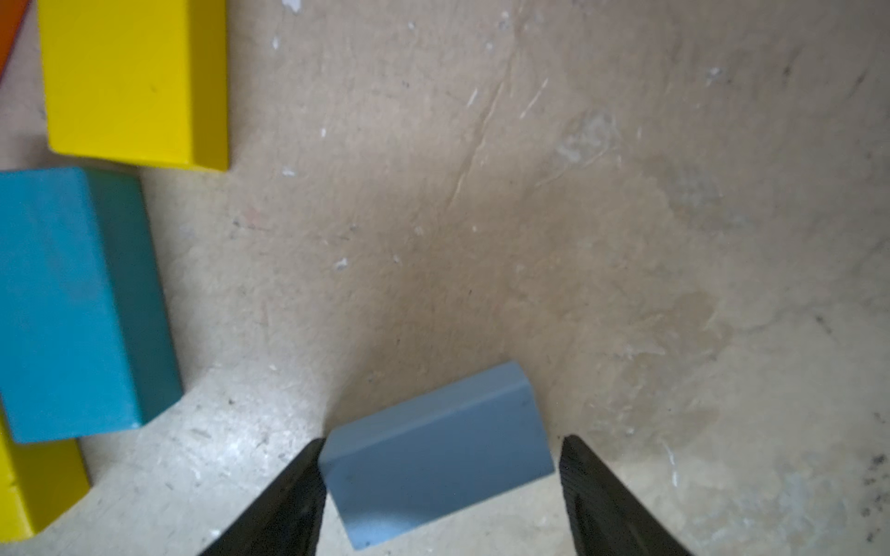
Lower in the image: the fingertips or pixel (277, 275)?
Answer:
In the image, the fingertips appear lower than pixel (277, 275).
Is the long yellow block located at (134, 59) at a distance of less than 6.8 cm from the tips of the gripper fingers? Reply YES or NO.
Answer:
NO
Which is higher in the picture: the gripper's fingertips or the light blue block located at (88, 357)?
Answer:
In the picture, the light blue block located at (88, 357) appears higher than the gripper's fingertips.
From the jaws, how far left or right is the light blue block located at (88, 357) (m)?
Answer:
It's 0.084 m to the left.
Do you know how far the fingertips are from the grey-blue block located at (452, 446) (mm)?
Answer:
The grey-blue block located at (452, 446) is 13 mm away.
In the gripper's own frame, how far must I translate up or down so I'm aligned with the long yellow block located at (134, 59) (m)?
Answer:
For the arm to point straight at the long yellow block located at (134, 59), its up/down shift in the tool frame is 0.097 m up.
